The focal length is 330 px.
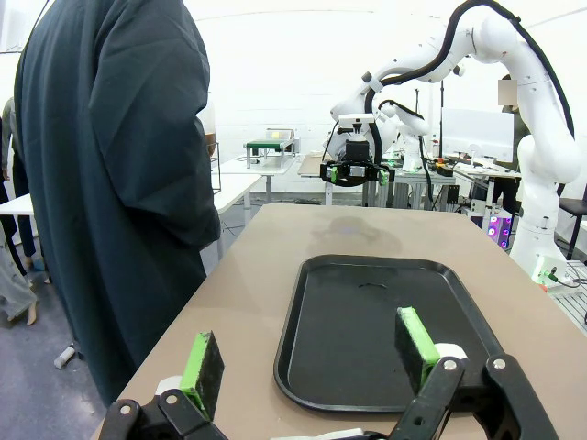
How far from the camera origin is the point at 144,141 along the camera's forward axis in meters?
0.374

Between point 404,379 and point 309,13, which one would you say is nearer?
point 404,379

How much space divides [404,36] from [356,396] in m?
3.990

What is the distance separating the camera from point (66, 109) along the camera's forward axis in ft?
1.209

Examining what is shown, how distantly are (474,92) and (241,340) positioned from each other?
390.7cm

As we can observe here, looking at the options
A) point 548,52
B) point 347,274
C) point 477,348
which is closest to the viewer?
point 477,348

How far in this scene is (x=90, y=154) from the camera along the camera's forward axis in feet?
1.228

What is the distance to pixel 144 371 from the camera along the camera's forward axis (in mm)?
321

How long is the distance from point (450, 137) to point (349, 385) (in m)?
2.476

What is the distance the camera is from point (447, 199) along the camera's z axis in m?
2.378

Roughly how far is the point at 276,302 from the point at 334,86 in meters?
3.541

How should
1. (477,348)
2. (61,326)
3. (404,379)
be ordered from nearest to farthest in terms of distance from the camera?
(404,379)
(477,348)
(61,326)

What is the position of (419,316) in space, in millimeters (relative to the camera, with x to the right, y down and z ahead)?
(171, 125, 422)

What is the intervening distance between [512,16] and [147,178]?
78.2 cm

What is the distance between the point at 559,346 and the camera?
0.325 meters

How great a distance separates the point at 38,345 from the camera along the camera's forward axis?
4.747ft

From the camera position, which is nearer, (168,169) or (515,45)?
(168,169)

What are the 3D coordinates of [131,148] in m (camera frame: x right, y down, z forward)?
(-0.205, -0.097, 0.374)

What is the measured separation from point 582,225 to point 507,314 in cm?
318.5

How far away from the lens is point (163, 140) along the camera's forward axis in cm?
38.6

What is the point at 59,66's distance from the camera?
34.3 cm

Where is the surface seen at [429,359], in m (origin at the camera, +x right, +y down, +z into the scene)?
(0.045, 0.045, 0.099)

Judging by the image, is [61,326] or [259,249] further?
[61,326]
